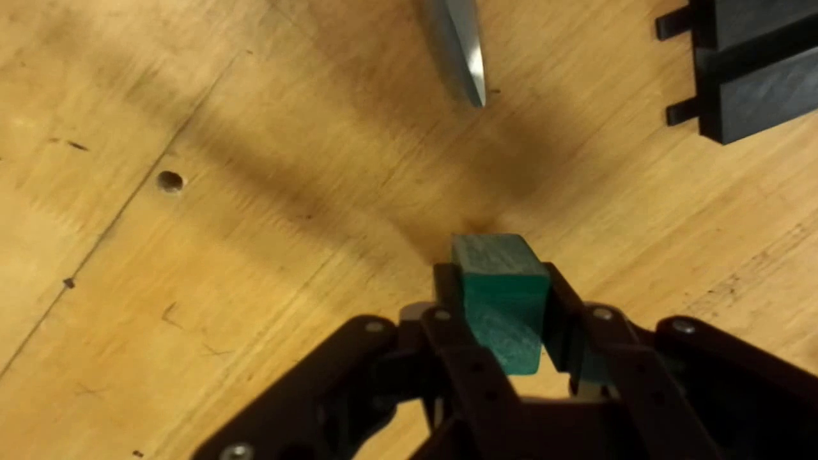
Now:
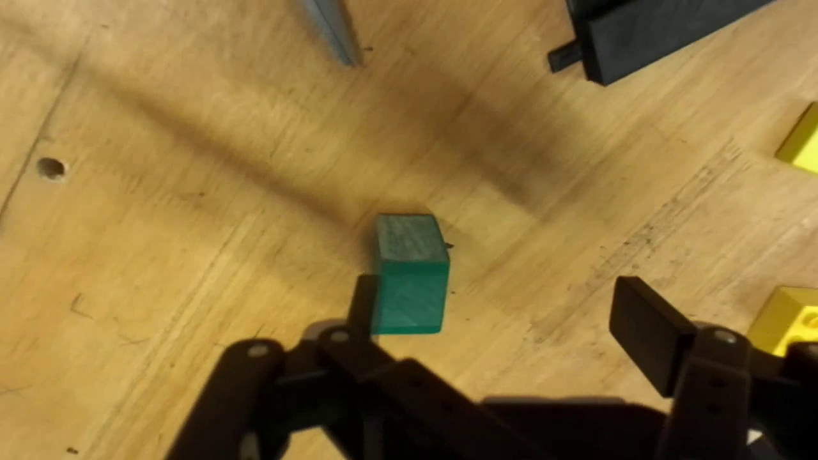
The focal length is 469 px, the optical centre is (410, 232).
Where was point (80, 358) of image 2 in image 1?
[162, 365]
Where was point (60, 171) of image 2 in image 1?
[177, 185]
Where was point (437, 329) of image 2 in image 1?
[532, 372]
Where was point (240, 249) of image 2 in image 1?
[336, 272]
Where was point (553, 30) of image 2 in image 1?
[675, 86]
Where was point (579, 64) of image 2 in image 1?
[695, 119]
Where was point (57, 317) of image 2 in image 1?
[148, 325]
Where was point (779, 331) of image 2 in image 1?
out of view
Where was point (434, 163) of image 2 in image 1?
[538, 203]
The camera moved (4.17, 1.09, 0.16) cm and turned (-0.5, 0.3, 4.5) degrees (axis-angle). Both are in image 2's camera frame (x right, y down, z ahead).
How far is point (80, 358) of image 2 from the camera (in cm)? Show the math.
Same point in image 1: (162, 365)
Lens distortion: small
Without the rotation = (162, 365) rotated by (0.5, -0.3, -4.5) degrees = (171, 380)
Disparity in x = 171 - 80 = 91 px
Pixels from centre = 171 - 410 = -239 px
Depth = (focal length * move right - pixels from centre * move ahead) / disparity = (469 * 4.17 - (-239) * 0.16) / 91 = (1955.73 - (-38.24)) / 91 = 1993.97 / 91 = 21.9 cm
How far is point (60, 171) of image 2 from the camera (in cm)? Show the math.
Same point in image 1: (177, 185)
Lens distortion: small
Without the rotation = (177, 185) rotated by (0.5, -0.3, -4.5) degrees = (171, 199)
Disparity in x = 171 - 60 = 111 px
Pixels from centre = 171 - 410 = -239 px
Depth = (focal length * move right - pixels from centre * move ahead) / disparity = (469 * 4.17 - (-239) * 0.16) / 111 = (1955.73 - (-38.24)) / 111 = 1993.97 / 111 = 18.0 cm
